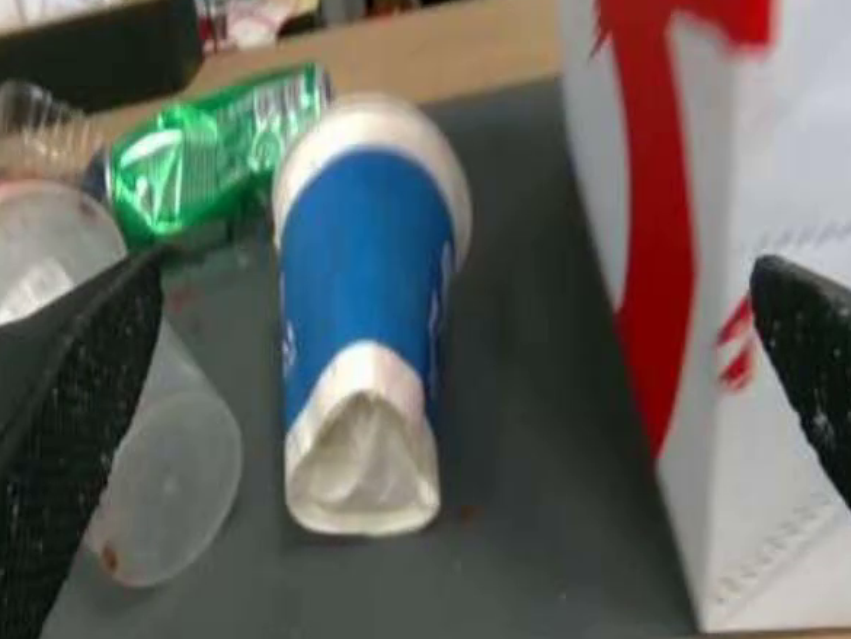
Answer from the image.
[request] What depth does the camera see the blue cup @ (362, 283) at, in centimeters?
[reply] Roughly 25.8cm from the viewpoint.
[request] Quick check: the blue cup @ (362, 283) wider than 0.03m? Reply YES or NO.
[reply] YES
